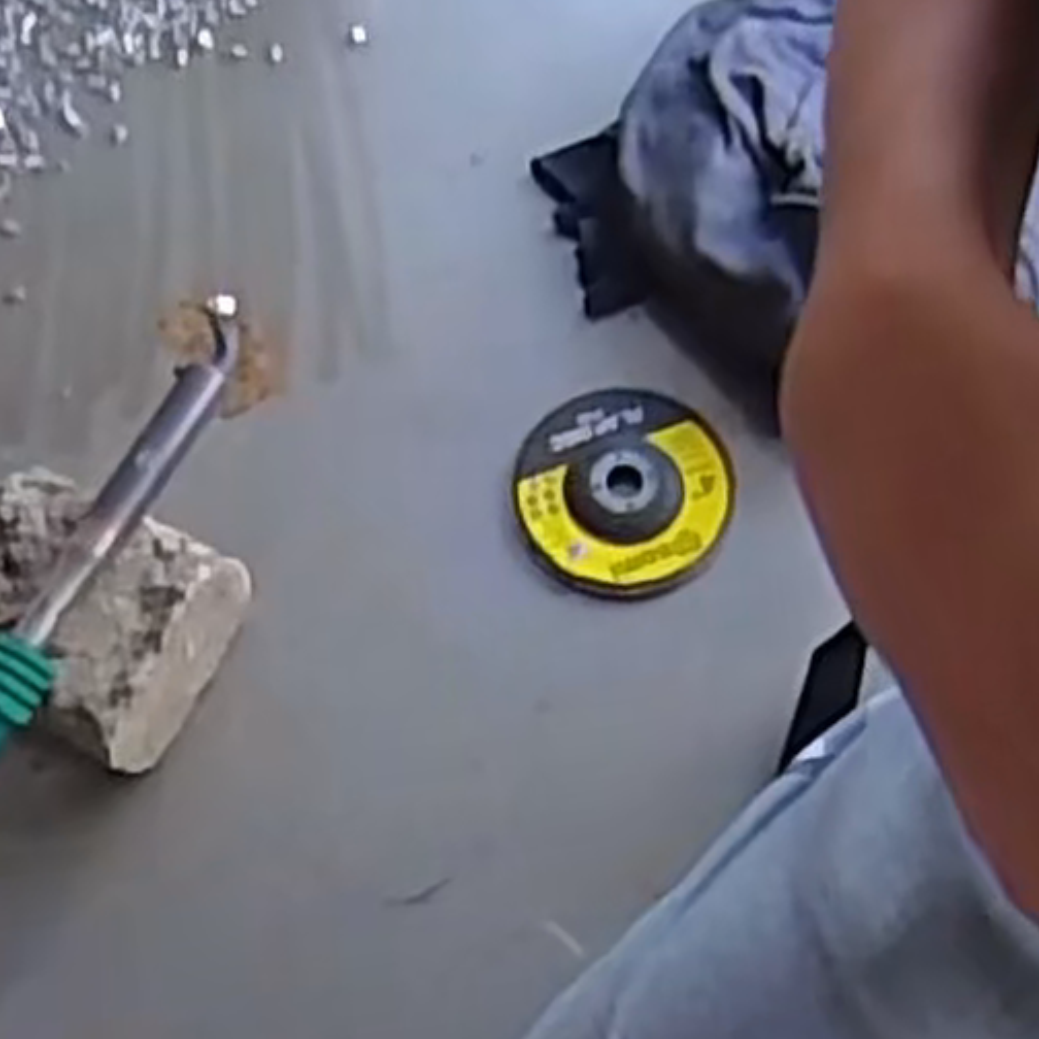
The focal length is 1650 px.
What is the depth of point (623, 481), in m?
0.681
